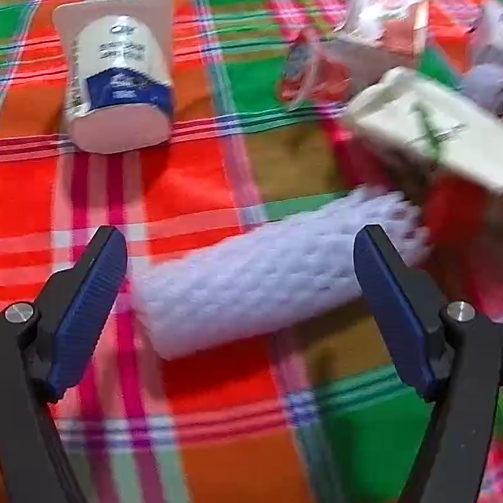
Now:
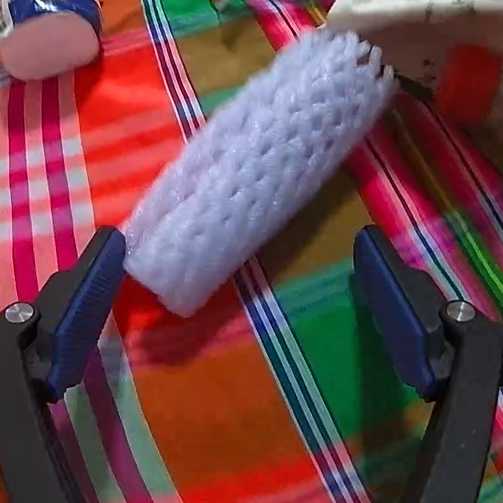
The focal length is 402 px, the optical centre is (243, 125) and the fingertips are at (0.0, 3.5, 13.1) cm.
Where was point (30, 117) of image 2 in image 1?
[95, 193]
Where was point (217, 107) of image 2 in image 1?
[278, 215]
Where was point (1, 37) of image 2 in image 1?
[77, 114]
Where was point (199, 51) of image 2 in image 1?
[264, 151]
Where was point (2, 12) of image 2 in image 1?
[79, 87]
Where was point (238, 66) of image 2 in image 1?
[298, 175]
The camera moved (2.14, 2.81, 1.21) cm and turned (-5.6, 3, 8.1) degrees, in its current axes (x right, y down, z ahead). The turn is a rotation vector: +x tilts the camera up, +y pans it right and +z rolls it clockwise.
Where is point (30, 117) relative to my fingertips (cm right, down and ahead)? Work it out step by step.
Same point in image 1: (95, 193)
Lens distortion: too large to triangulate
Depth ≈ 16.2 cm
Right of the camera ≈ -9.5 cm
Down from the camera ≈ -0.4 cm
From the fingertips = (right, down, depth) − fingertips = (-9.5, -0.4, 16.2) − (0.0, 3.5, 13.1) = (-9.5, -3.9, 3.1) cm
Between the fingers? no
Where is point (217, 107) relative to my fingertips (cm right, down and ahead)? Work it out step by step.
Same point in image 1: (278, 215)
Lens distortion: small
With the camera's turn undone = (278, 215) rotated by (5.6, -3, -8.1) degrees = (266, 170)
Disparity in y = 170 − 107 = 63 px
Pixels from centre = 170 − 125 = 45 px
Depth = (focal length × move down − pixels from centre × move ahead) ÷ disparity = (402 × 2.81 − 45 × 1.21) ÷ 63 = (1129.62 − 54.45) ÷ 63 = 1075.17 ÷ 63 = 17.1 cm
Right of the camera = (x − centre x) × depth ÷ focal length = (217 − 243) × 17.1 ÷ 402 = -1.1 cm
Down from the camera = (y − centre y) × depth ÷ focal length = (107 − 125) × 17.1 ÷ 402 = -0.8 cm
From the fingertips = (right, down, depth) − fingertips = (-1.1, -0.8, 17.1) − (0.0, 3.5, 13.1) = (-1.1, -4.3, 4.0) cm
Between the fingers? no
